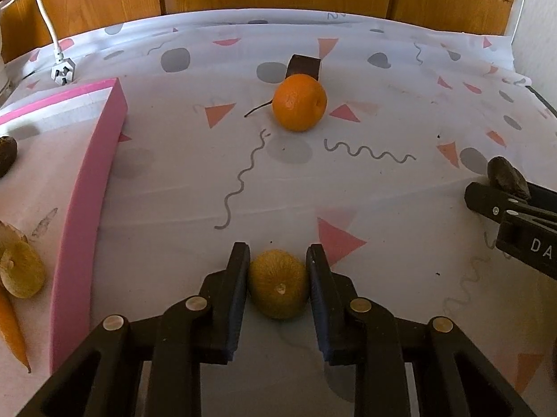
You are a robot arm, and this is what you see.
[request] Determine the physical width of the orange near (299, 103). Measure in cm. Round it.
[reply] 4cm
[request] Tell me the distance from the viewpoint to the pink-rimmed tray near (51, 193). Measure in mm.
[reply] 131mm
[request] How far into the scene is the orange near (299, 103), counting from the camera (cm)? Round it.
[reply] 18cm
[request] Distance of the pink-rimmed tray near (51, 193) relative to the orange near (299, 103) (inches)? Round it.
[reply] 7in
